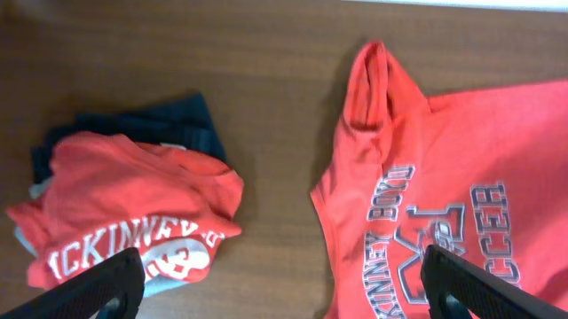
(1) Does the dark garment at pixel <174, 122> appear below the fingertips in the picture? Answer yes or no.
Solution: no
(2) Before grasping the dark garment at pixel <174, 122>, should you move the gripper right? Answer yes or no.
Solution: no
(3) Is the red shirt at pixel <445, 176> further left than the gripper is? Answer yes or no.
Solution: no
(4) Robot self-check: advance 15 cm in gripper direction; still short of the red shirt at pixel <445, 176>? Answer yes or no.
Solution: yes
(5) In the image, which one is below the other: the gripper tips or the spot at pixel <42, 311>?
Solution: the spot at pixel <42, 311>
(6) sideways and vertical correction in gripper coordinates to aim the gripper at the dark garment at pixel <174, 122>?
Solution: left: 17.6 cm, down: 7.5 cm
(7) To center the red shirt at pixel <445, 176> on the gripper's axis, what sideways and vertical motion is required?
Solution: right: 25.0 cm, down: 14.9 cm
